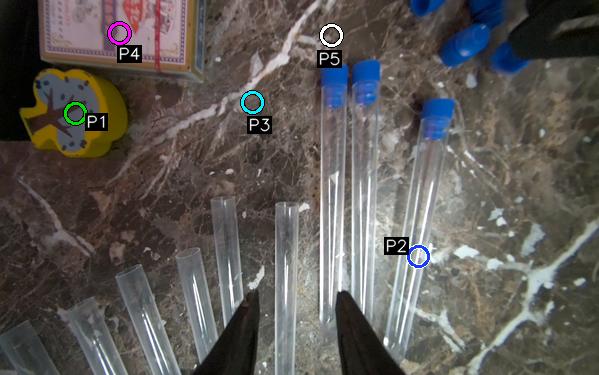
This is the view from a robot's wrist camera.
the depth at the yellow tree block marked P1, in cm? The z-distance from the camera to the yellow tree block marked P1 is 12.6 cm.
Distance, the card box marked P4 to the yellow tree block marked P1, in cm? From the card box marked P4 to the yellow tree block marked P1 it is 5.3 cm.
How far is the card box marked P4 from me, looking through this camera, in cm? In this image, the depth of the card box marked P4 is roughly 11.6 cm.
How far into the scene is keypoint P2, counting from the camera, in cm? From the lens, keypoint P2 is about 14.1 cm away.
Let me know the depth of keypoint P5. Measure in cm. Along the camera's viewing axis, keypoint P5 is 13.0 cm out.
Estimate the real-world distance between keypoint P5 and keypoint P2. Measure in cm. The Euclidean distance from keypoint P5 to keypoint P2 measures 14.5 cm.
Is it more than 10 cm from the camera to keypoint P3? Yes.
